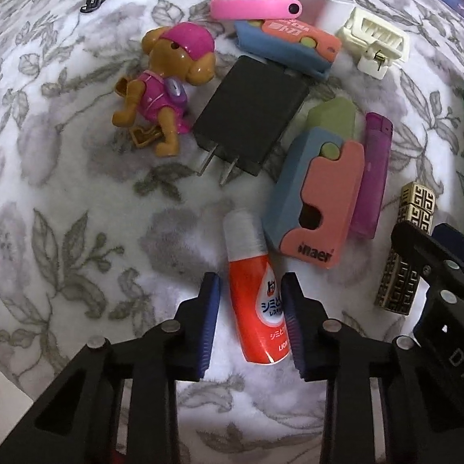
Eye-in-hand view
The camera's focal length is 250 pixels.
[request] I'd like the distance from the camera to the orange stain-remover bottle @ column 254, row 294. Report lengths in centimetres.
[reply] about 10.4 centimetres
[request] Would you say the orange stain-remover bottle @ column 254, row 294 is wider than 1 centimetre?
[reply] yep
